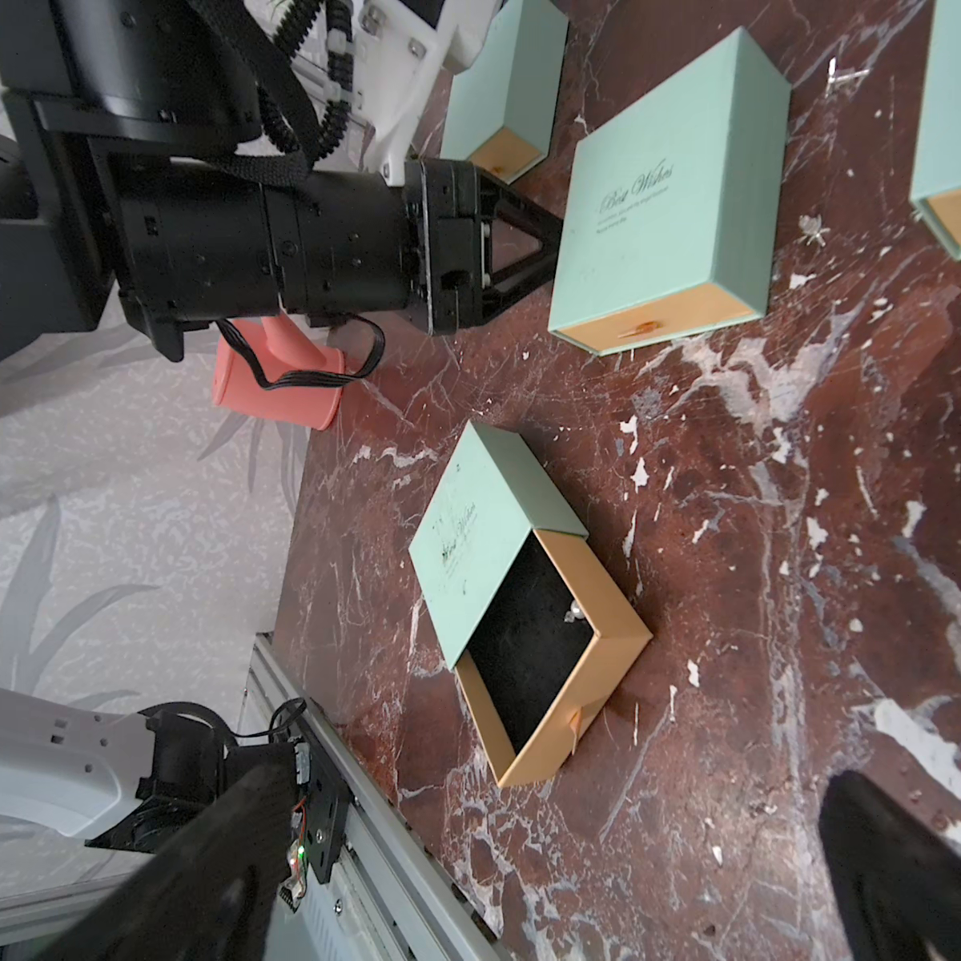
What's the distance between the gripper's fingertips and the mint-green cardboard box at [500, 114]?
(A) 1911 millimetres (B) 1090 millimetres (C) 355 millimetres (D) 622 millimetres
C

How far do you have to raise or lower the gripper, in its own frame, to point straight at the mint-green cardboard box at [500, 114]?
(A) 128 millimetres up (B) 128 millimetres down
A

